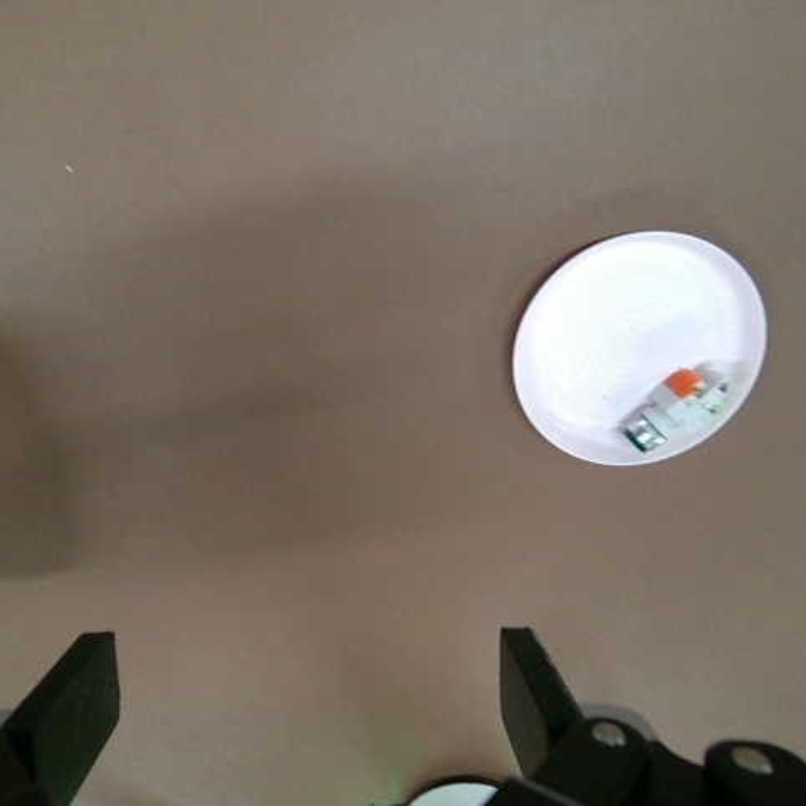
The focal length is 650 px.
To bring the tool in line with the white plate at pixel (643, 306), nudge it right.
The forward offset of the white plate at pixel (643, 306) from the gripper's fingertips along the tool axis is 33.6 centimeters.
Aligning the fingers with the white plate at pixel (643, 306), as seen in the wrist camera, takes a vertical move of 9.6 centimeters up.
